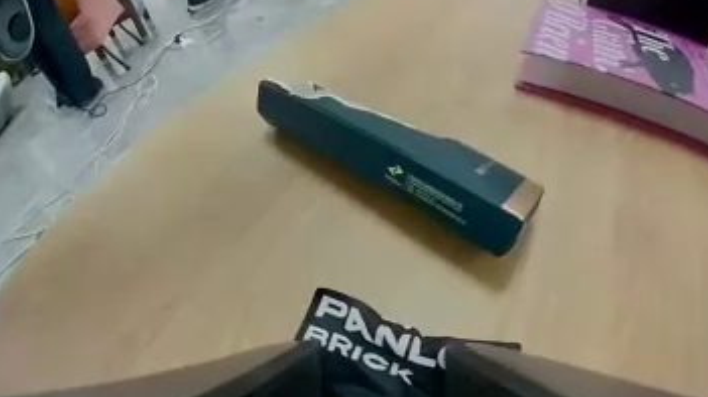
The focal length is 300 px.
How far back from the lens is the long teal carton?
13 centimetres.
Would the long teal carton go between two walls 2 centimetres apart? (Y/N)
N.
